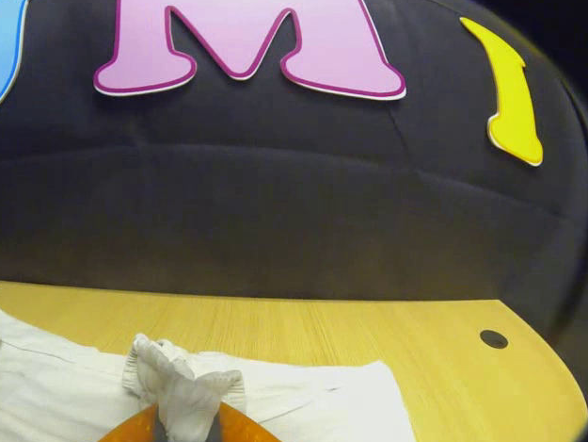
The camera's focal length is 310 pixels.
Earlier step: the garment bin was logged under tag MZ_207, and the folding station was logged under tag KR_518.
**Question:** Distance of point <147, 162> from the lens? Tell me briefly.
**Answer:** Looks like 33 cm.

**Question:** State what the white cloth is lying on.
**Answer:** The light wood tabletop.

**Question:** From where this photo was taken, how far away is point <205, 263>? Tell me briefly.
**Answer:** The camera is 40 cm from point <205, 263>.

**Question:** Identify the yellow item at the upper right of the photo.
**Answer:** It is a decorative cut-out letter, apparently an I.

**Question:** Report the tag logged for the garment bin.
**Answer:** The garment bin was logged under tag MZ_207.

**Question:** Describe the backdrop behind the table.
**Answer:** Behind the table is a dark, fabric-like panel decorated with large colourful letters.

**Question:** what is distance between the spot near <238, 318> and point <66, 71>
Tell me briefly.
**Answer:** My estimate is 44 cm.

